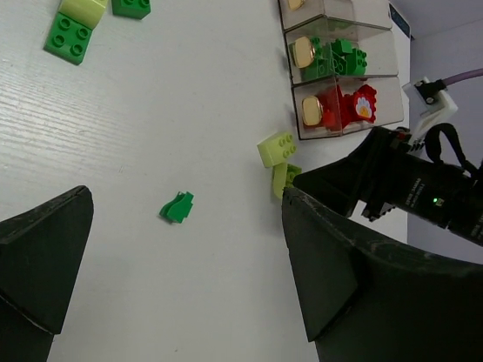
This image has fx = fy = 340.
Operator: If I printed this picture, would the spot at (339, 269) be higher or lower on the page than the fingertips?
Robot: lower
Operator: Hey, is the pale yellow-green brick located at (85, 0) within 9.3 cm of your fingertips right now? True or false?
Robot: false
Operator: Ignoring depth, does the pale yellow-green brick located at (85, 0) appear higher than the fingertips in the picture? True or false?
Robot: true
